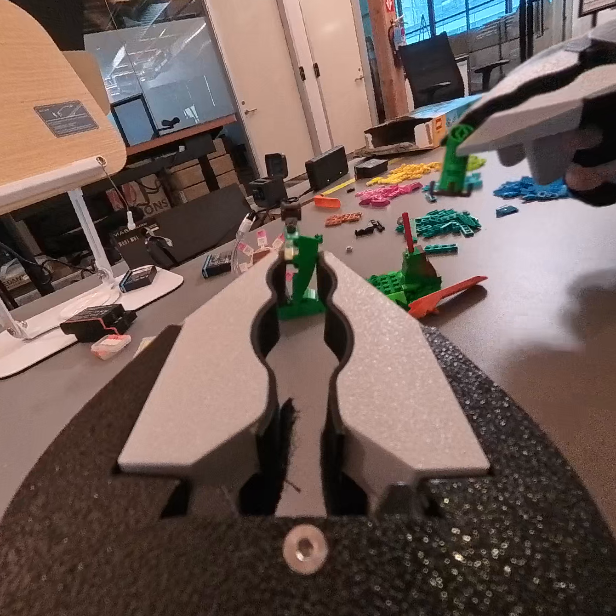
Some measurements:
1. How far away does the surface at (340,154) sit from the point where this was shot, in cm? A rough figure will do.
approx. 77 centimetres
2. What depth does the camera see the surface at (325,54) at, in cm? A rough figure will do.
approx. 456 centimetres
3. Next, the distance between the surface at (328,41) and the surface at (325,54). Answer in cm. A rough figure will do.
approx. 17 centimetres
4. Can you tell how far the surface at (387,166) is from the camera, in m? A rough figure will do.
approx. 0.72 metres
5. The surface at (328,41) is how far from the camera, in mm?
approx. 4540 millimetres
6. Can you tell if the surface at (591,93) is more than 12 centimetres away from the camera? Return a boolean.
true
